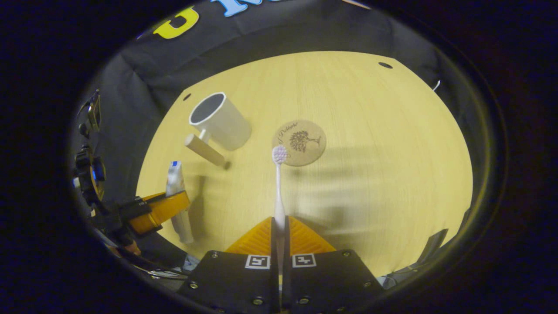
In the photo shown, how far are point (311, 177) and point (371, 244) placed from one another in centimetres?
13.4

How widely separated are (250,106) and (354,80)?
24.8cm

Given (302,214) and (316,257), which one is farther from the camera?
(302,214)

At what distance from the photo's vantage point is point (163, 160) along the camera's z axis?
30.4 centimetres

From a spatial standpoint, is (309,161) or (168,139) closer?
(309,161)

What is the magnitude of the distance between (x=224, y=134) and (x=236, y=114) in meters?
0.038

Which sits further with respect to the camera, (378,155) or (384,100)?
(384,100)

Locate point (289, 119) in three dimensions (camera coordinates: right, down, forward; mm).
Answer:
(18, -80, 229)

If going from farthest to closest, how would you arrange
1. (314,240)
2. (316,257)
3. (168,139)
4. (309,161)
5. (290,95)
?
1. (168,139)
2. (290,95)
3. (309,161)
4. (314,240)
5. (316,257)

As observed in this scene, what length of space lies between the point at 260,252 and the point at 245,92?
0.362 m

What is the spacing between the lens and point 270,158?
20.6 centimetres

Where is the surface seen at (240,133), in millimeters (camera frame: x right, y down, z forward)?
(-60, -50, 211)

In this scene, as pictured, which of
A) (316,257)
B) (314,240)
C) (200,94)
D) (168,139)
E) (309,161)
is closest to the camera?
(316,257)

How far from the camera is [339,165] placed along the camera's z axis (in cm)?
17.3

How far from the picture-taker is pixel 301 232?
0.109 metres

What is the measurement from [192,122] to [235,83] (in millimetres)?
282

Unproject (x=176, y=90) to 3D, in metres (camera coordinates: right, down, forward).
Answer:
(-0.719, -0.560, 0.655)

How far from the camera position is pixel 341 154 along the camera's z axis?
179mm

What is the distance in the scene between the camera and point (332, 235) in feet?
0.456

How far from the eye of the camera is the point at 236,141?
0.216 meters

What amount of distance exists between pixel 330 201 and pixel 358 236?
6.6 centimetres

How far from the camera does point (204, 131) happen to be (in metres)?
0.163

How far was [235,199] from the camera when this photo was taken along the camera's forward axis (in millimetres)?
194
